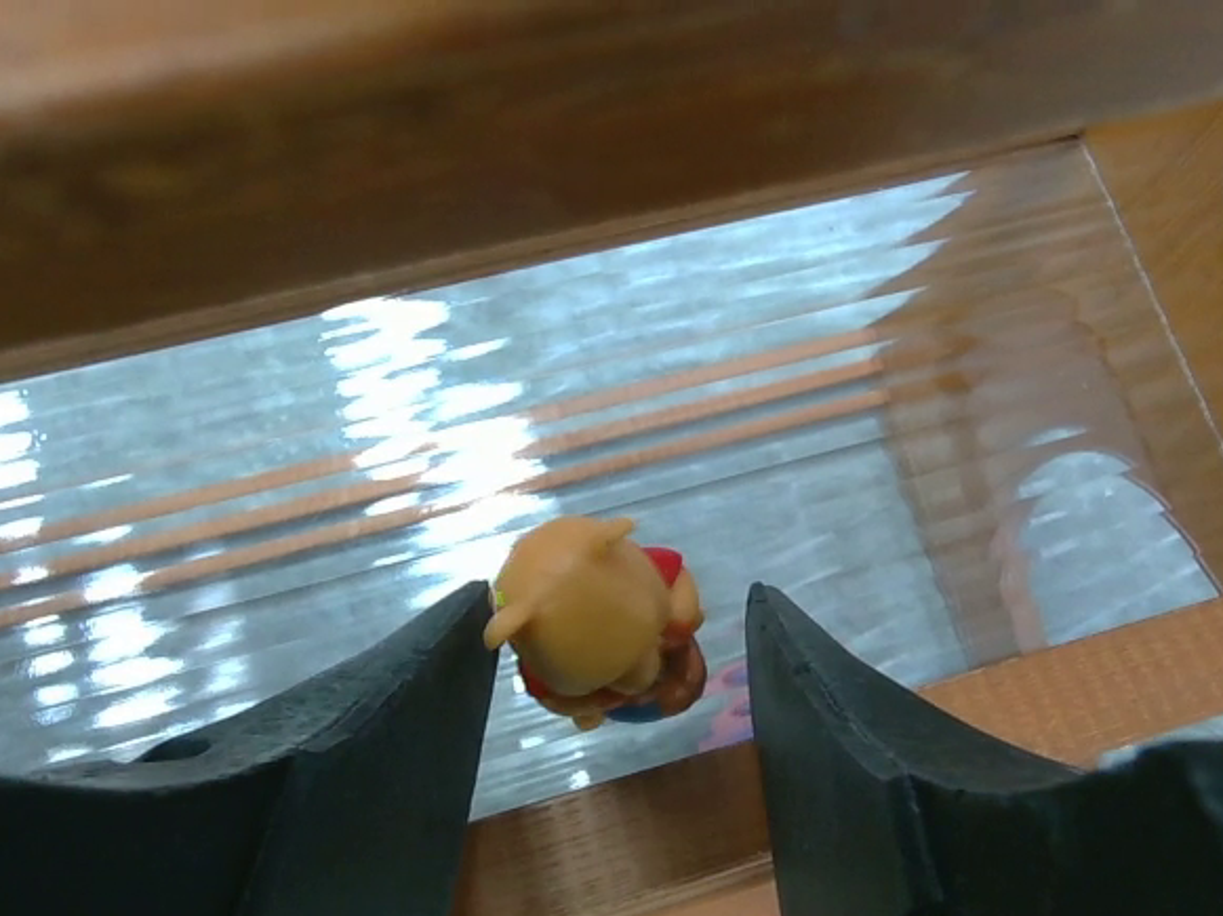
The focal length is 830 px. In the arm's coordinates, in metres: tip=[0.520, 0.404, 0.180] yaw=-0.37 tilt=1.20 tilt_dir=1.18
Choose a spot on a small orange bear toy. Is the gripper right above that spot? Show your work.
Small orange bear toy: at (600, 615)
Going straight down, the gripper lands at: (617, 603)
Offset right in the picture ≈ -0.003 m
Offset up in the picture ≈ -0.009 m
Picture right, in the arm's axes = (cos(yaw), sin(yaw)) = (cos(-0.37), sin(-0.37)) = (0.932, -0.362)
Picture up, in the arm's axes = (-sin(yaw), cos(yaw)) = (0.362, 0.932)
Move = offset right × picture right + offset up × picture up = -0.003 × (0.932, -0.362) + (-0.009) × (0.362, 0.932) = (-0.006, -0.007) m
Goal = tip + move = (0.520, 0.404) + (-0.006, -0.007) = (0.514, 0.397) m
Distance to move = √((-0.006)² + (-0.007)²) = 0.009 m
Lined up (within 0.02 m)? 0.009 < 0.02, so yes
